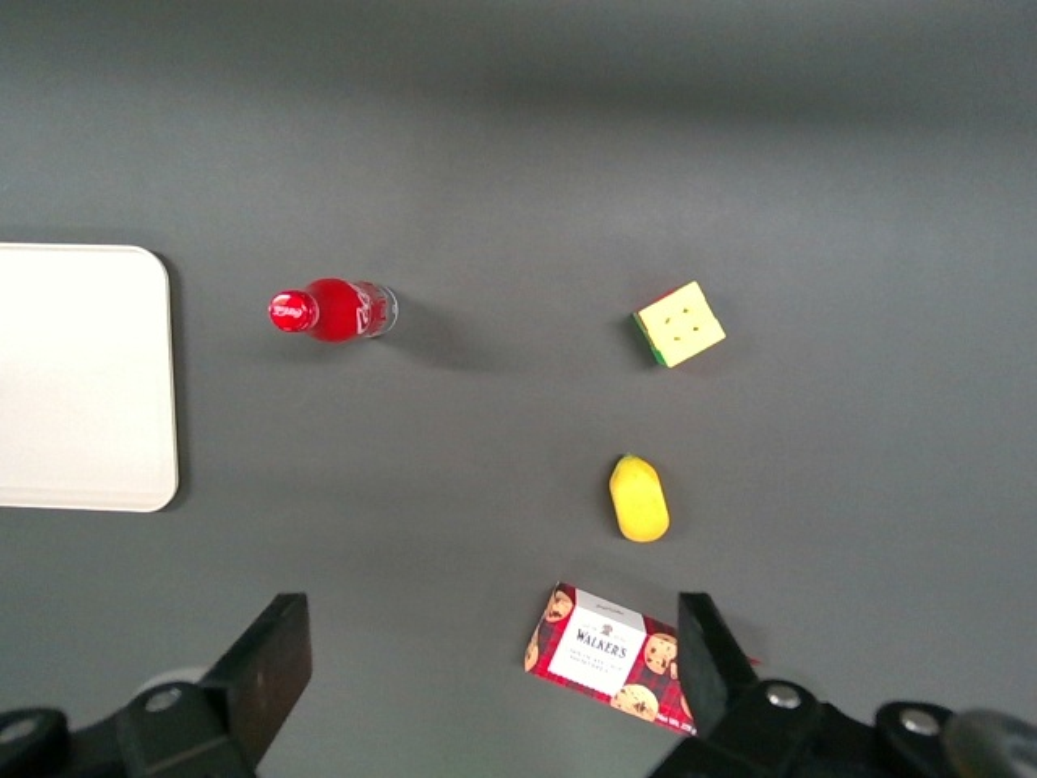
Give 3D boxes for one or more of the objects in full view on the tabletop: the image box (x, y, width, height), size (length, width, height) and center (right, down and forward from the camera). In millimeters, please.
red soda bottle: [269, 279, 130, 63]; [48, 42, 189]; [-135, -63, 505] mm

